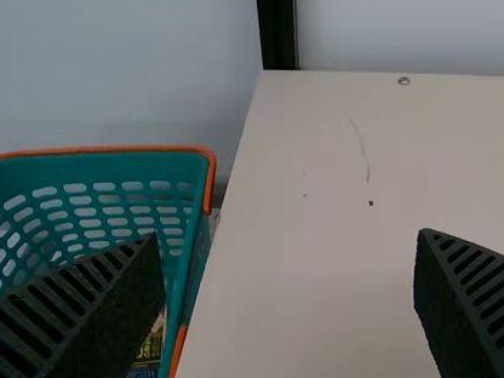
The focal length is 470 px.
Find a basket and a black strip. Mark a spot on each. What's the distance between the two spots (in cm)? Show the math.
Basket: pixel (11, 215), depth ≈ 51.6 cm
Black strip: pixel (284, 49), depth ≈ 54.4 cm
Gap across the image ≈ 35.5 cm
Depth gap = 54.4 − 51.6 = 2.8 cm
Straight-line distance = √(gap across the image² + depth gap²) = √(35.5² + 2.8²) = 35.6 cm
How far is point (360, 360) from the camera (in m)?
0.312
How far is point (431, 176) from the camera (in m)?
0.430
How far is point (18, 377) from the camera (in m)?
0.080
